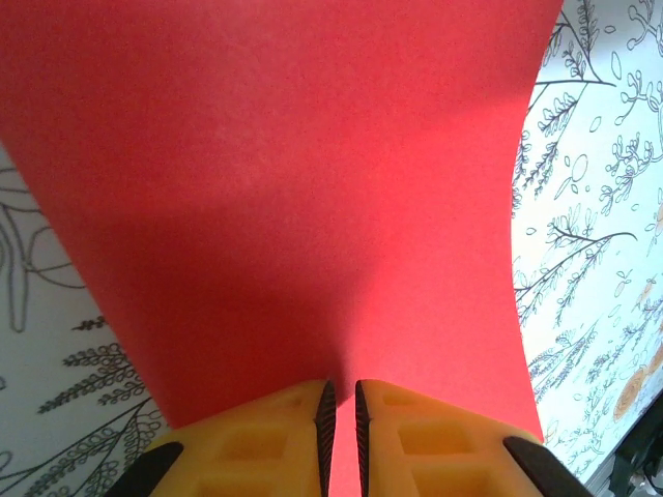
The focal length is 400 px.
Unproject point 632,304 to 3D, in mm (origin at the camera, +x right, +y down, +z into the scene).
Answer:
(152, 28, 203)

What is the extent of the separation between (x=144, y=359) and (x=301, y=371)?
0.105 ft

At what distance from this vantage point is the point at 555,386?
0.584 feet

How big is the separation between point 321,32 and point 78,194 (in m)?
0.043

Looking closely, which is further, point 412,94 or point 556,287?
point 556,287

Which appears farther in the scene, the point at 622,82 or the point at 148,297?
the point at 622,82

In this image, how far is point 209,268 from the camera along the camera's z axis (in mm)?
65

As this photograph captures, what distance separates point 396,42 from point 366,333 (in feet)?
0.196

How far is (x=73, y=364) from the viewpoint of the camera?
0.195ft

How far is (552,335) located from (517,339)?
3.2 cm

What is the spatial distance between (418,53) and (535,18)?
1.54 inches

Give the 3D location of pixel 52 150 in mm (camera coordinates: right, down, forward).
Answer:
(-34, -12, 49)

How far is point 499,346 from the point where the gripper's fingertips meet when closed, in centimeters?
6.3

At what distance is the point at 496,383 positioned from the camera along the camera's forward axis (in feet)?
0.450

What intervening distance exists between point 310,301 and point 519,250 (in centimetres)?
7.6

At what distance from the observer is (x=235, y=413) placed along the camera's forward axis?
7.2 centimetres

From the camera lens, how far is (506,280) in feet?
0.398

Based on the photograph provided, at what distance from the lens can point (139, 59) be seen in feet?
0.164

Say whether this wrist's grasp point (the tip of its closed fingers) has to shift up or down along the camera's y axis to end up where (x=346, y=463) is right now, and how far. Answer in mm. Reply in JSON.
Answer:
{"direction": "down", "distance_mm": 21}

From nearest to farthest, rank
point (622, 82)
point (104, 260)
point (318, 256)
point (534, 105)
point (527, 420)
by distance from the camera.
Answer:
point (104, 260) → point (318, 256) → point (534, 105) → point (622, 82) → point (527, 420)

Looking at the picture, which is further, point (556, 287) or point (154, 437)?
point (556, 287)

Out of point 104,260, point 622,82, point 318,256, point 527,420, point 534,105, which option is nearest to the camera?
point 104,260

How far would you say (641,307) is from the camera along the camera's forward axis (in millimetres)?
214

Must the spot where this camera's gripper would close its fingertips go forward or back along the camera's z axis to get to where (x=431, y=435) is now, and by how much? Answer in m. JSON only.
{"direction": "back", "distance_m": 0.025}

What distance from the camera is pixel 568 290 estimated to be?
15.3 centimetres

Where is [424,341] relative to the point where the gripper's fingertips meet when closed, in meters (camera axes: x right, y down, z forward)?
(0.021, -0.010, 0.011)

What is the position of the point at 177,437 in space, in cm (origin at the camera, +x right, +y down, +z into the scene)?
(-2.5, 3.0, 6.4)
